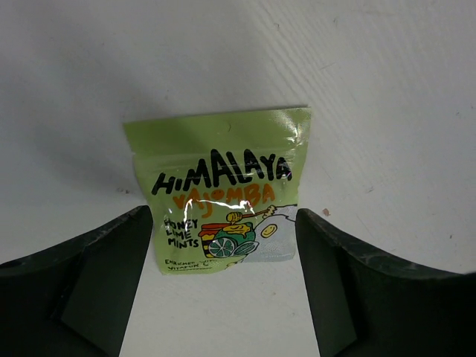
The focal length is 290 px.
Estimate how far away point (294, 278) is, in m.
0.212
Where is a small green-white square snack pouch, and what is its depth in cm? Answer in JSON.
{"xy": [219, 175], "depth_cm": 15.3}
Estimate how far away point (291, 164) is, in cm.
15.8
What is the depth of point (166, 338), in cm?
23.3
